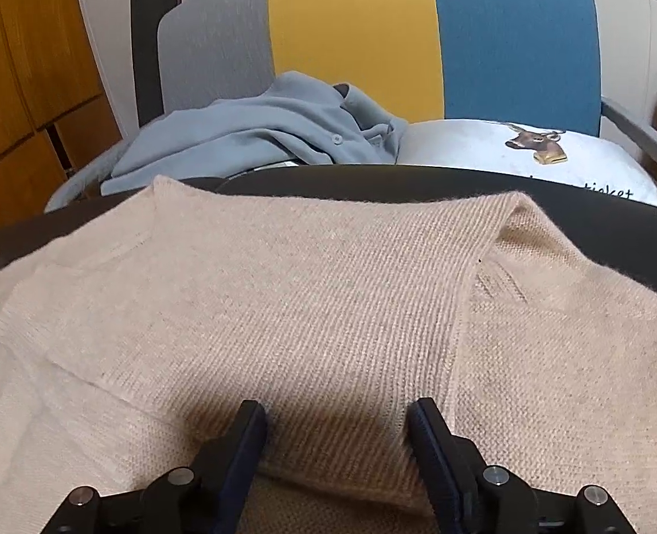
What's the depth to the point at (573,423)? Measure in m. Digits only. 0.094
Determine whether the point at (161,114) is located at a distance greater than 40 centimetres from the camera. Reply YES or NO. YES
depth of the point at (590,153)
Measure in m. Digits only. 0.443
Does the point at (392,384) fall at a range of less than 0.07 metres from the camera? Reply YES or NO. NO
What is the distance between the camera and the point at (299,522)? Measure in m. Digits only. 0.086
